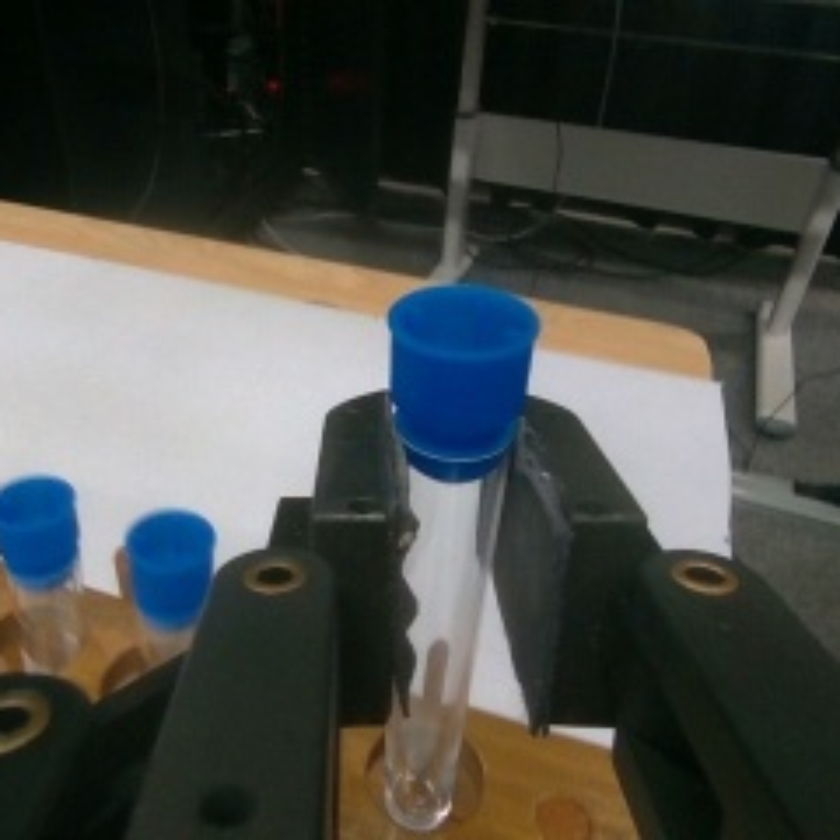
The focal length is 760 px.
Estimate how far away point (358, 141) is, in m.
1.79
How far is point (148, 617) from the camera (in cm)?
14.3
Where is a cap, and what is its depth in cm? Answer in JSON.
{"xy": [467, 327], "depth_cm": 7.0}
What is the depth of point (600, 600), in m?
0.07
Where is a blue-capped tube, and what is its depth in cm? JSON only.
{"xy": [33, 505], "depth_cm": 14.8}
